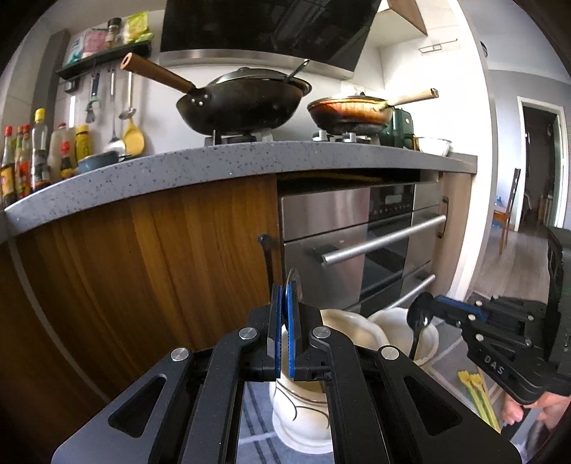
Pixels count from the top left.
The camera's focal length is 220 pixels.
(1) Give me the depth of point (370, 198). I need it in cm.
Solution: Around 43.3 cm
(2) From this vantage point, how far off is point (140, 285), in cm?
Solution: Around 26.9 cm
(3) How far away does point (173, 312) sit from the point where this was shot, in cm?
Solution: Around 30.6 cm
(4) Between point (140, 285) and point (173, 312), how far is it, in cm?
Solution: Around 7.2 cm
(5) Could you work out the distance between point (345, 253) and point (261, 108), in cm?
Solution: Around 37.4 cm
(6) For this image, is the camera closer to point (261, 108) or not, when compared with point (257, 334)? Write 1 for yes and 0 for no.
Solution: 0
